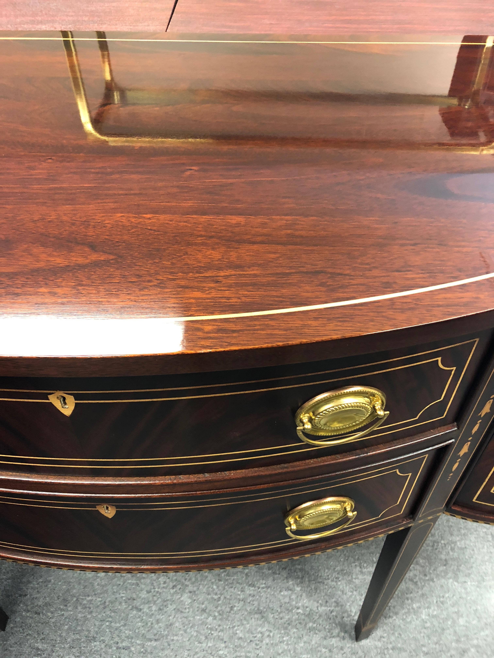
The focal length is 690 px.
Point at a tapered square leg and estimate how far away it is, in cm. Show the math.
Pixel: (390, 574)
Edge pixels: (356, 639), (437, 517)
Size in the image = √((437 − 356)² + (639 − 517)²) = 146 px
Real size ≈ 28.0 cm
Depth = focal length × real size / size in the image = 690 × 28.0 / 146 = 132.3 cm
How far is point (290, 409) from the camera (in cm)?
88.3
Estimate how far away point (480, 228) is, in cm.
91.1
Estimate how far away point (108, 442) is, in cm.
89.2
